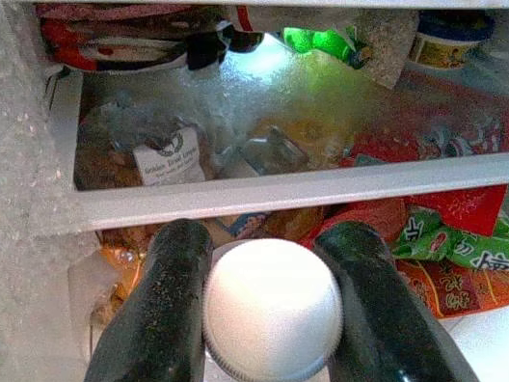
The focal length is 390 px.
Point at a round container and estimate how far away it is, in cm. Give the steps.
Position in the image: (445, 36)
Endpoints: (415, 40), (485, 40)
Size in pixels = 485 - 415 = 70 px
True size ≈ 7.9 cm
Depth = focal length · true size / size in pixels = 390 · 7.9 / 70 = 44.0 cm
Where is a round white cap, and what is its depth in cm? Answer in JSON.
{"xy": [272, 306], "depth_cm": 7.6}
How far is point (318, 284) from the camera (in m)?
0.08
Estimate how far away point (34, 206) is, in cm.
23.5
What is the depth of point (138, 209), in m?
0.27
